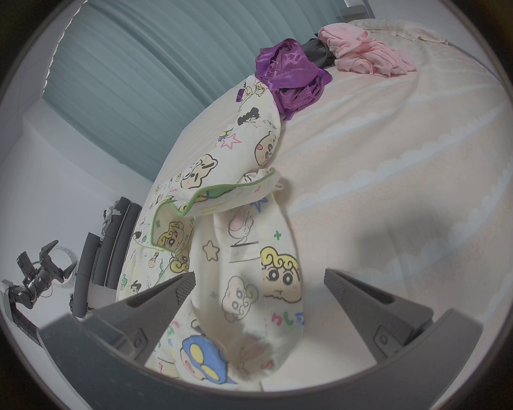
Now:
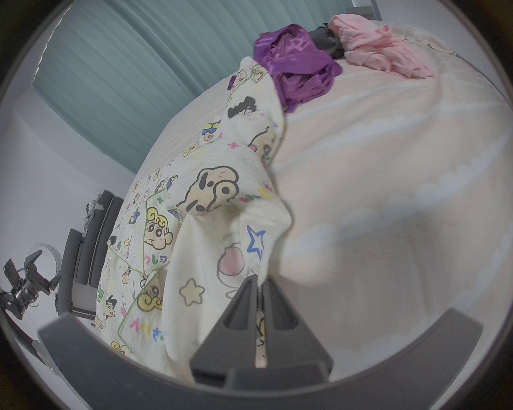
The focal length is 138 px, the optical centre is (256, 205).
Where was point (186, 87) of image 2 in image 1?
[197, 99]
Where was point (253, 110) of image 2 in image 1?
[257, 117]
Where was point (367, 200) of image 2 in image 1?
[338, 175]
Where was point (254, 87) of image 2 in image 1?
[258, 99]
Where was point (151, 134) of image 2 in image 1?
[165, 144]
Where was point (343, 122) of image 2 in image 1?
[326, 123]
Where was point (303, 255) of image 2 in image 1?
[294, 214]
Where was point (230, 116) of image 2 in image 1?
[239, 124]
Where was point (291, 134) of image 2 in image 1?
[288, 137]
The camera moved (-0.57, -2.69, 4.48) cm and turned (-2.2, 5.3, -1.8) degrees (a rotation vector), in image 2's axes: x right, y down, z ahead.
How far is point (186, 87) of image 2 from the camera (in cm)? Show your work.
In image 1: (197, 99)
Lens distortion: too large to triangulate
Depth ≈ 96.7 cm
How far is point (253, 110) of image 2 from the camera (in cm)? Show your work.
In image 1: (257, 117)
Lens distortion: too large to triangulate
Depth ≈ 15.5 cm
